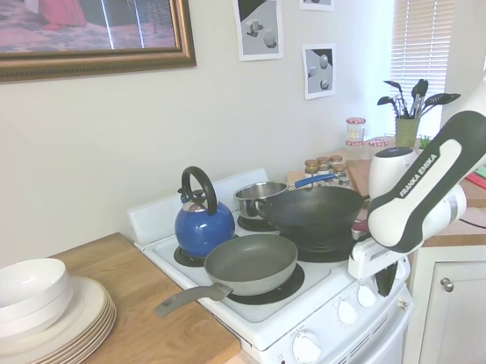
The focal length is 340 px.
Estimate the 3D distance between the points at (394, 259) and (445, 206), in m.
0.217
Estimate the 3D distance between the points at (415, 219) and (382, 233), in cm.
6.1
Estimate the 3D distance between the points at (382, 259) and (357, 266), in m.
0.067
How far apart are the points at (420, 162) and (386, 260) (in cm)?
30.5
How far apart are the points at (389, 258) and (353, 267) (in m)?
0.087
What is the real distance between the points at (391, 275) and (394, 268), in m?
0.018
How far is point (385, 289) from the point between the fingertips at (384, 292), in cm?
2.9
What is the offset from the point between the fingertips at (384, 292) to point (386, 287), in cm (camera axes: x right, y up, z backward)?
-0.5, 1.9, 2.5
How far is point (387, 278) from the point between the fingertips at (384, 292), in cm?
5.5
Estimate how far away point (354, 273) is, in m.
0.694
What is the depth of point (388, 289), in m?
0.773
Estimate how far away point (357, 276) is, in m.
0.691
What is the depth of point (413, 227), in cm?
51.0
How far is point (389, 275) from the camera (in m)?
0.761
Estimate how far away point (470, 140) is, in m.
0.417
